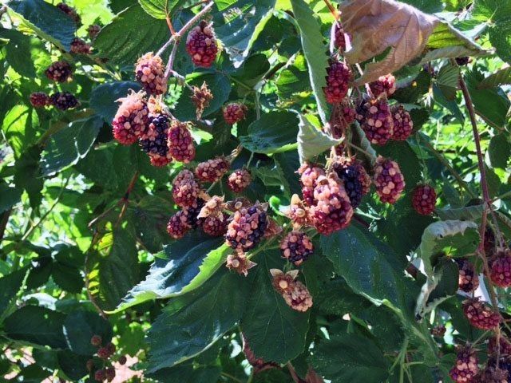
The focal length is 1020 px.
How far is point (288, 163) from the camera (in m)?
0.545
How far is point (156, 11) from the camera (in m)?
0.522
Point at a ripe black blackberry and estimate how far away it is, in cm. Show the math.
Pixel: (247, 227)
Edges: (232, 247), (262, 207)
Size in pixels = √((262 − 232)² + (247 − 207)²) = 50 px
Actual size ≈ 2.3 cm
Distance from the camera = focal length × actual size / size in pixels = 1020 × 2.3 / 50 = 46.9 cm
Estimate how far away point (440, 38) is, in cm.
46.0
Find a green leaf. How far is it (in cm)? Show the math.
Pixel: (272, 317)
Edges: (260, 256), (282, 362)
Size in pixels = √((282 − 260)² + (362 − 256)²) = 108 px
Actual size ≈ 5.5 cm
Distance from the camera = focal length × actual size / size in pixels = 1020 × 5.5 / 108 = 51.9 cm
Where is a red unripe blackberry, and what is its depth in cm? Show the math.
Pixel: (330, 205)
Edges: (330, 173), (330, 233)
Size in pixels = 233 − 173 = 60 px
Actual size ≈ 2.5 cm
Distance from the camera = focal length × actual size / size in pixels = 1020 × 2.5 / 60 = 42.5 cm
